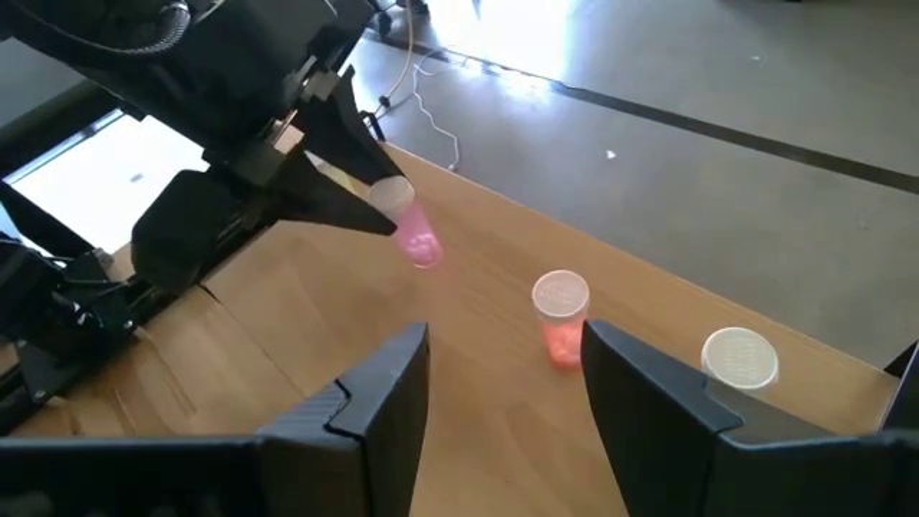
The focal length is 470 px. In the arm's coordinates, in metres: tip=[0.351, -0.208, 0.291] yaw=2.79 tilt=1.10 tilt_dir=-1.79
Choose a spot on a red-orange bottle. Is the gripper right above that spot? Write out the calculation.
Red-orange bottle: pixel (559, 316)
Spot straight below the gripper: (570, 502)
Error right in the image ≈ 0.008 m (measured parallel to the ground, though from here the point appears left of the landing spot)
Error up in the image ≈ 0.062 m
Image right, in the arm's axes = (cos(yaw), sin(yaw)) = (cos(2.79), sin(2.79)) = (-0.939, 0.344)
Image up, in the arm's axes = (-sin(yaw), cos(yaw)) = (-0.344, -0.939)
Move = error right × image right + error up × image up = 0.008 × (-0.939, 0.344) + 0.062 × (-0.344, -0.939) = (-0.029, -0.055) m
Target = tip + move = (0.351, -0.208) + (-0.029, -0.055) = (0.322, -0.263) m
Distance to move = √((-0.029)² + (-0.055)²) = 0.062 m
Lined up (within 0.02 m)? 0.062 ≥ 0.02, so no
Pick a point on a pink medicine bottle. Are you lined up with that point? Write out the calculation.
Pink medicine bottle: pixel (414, 234)
Spot straight below the gripper: (570, 502)
Error right in the image ≈ -0.075 m
Error up in the image ≈ 0.152 m
Image right, in the arm's axes = (cos(yaw), sin(yaw)) = (cos(2.79), sin(2.79)) = (-0.939, 0.344)
Image up, in the arm's axes = (-sin(yaw), cos(yaw)) = (-0.344, -0.939)
Move = error right × image right + error up × image up = -0.075 × (-0.939, 0.344) + 0.152 × (-0.344, -0.939) = (0.018, -0.169) m
Target = tip + move = (0.351, -0.208) + (0.018, -0.169) = (0.369, -0.377) m
Distance to move = √(0.018² + (-0.169)²) = 0.170 m
Lined up (within 0.02 m)? 0.170 ≥ 0.02, so no
